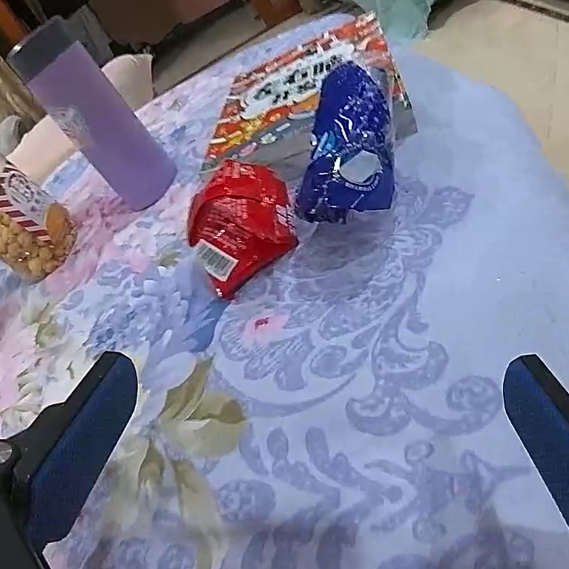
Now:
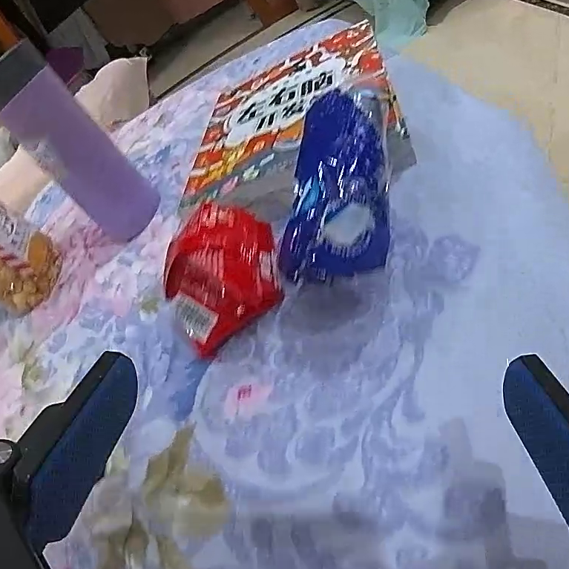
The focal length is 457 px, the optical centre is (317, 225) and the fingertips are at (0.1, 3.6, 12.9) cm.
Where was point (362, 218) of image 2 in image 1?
[372, 163]
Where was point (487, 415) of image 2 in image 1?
[483, 324]
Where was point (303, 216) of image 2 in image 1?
[320, 160]
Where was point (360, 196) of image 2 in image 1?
[369, 146]
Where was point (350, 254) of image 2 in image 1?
[362, 189]
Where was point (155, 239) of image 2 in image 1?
[173, 204]
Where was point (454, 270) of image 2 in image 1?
[451, 213]
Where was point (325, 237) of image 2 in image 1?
[339, 176]
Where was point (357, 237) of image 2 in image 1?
[367, 178]
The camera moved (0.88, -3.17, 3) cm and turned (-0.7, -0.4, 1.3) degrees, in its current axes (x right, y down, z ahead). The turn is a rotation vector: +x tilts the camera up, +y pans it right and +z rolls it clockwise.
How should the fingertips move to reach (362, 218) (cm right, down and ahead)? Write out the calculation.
Same point in image 1: (372, 163)
Lens distortion: small
With the camera's turn undone = (372, 163) rotated by (0.7, 0.4, -1.3) degrees = (374, 156)
Disparity in y = 156 - 218 = -62 px
Pixels from centre = 156 - 225 = -69 px
Depth = (focal length * move down - pixels from centre * move ahead) / disparity = (457 * (-3.17) - (-69) * 3) / (-62) = (-1448.69 - (-207)) / (-62) = -1241.69 / (-62) = 20.0 cm
Right of the camera = (x - centre x) * depth / focal length = (362 - 317) * 20.0 / 457 = 2.0 cm
Down from the camera = (y - centre y) * depth / focal length = (218 - 225) * 20.0 / 457 = -0.3 cm
Offset = (right, down, depth) - fingertips = (2.0, -0.3, 20.0) - (0.1, 3.6, 12.9) = (1.9, -3.9, 7.1) cm
Would the fingertips close on that exact spot? no
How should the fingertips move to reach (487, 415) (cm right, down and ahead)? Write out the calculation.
Same point in image 1: (483, 324)
Lens distortion: too large to triangulate
Depth: about 14.5 cm
Right of the camera: about 6.1 cm
Down from the camera: about 6.8 cm
Offset = (right, down, depth) - fingertips = (6.1, 6.8, 14.5) - (0.1, 3.6, 12.9) = (6.0, 3.2, 1.6) cm
Would the fingertips close on that exact spot? no
